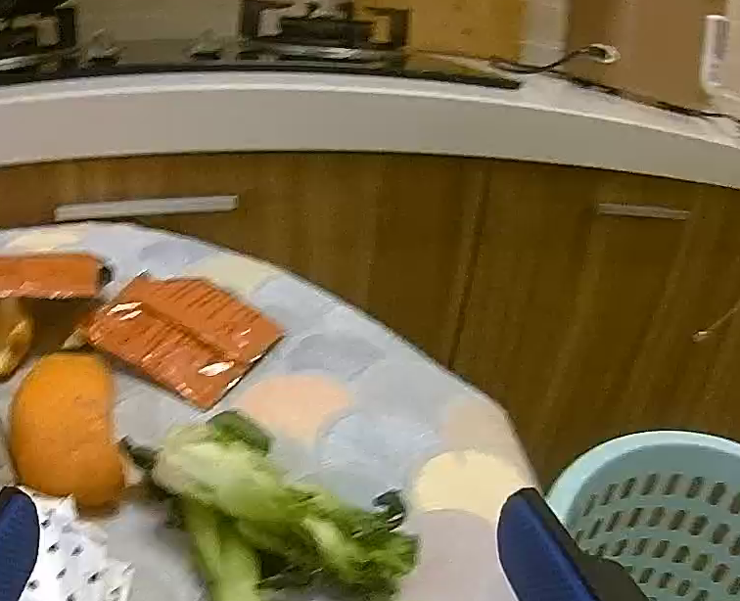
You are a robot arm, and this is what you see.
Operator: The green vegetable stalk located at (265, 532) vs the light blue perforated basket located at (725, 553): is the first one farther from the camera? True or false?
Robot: False.
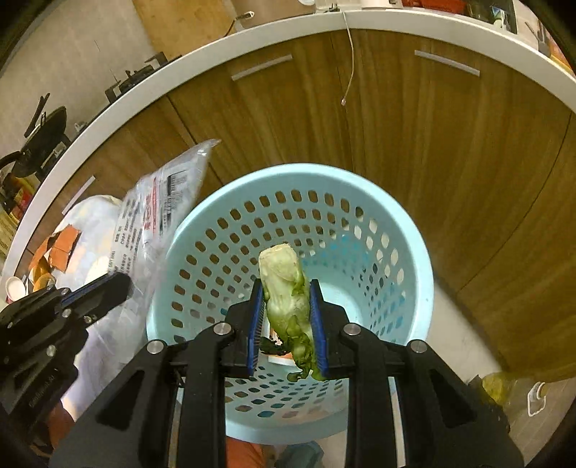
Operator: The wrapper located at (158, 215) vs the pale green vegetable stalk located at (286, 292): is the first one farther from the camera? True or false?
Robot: True.
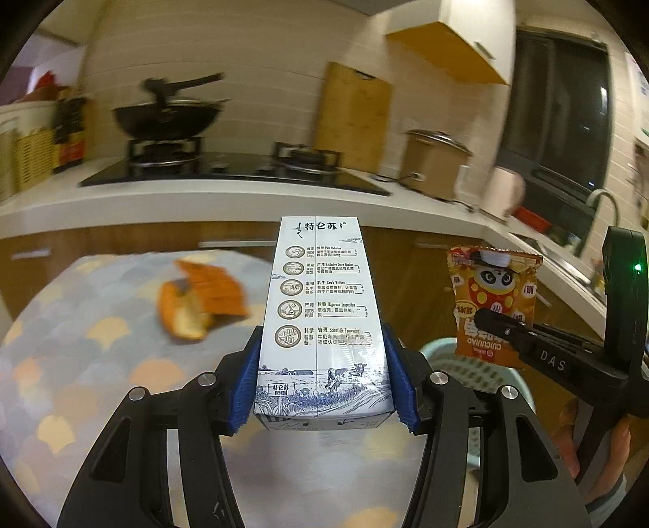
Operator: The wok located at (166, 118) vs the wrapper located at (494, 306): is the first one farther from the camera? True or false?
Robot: True.
